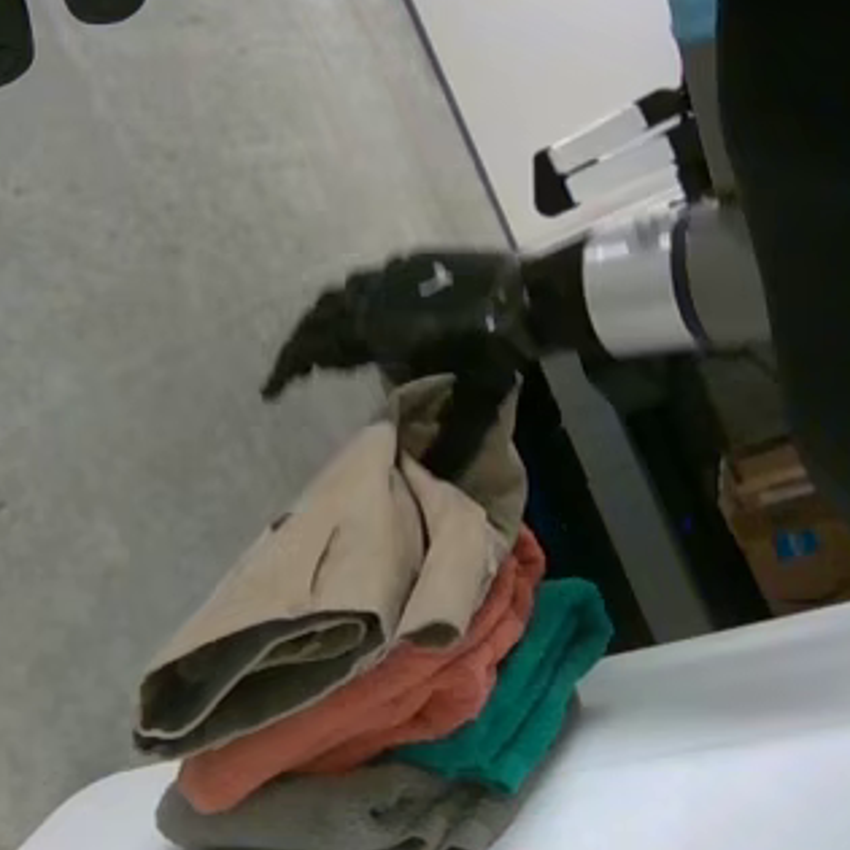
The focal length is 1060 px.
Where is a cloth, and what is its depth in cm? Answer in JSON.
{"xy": [425, 692], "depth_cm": 54.1}
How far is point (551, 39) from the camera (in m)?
2.44
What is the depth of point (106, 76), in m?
1.33
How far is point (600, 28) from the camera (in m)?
2.38
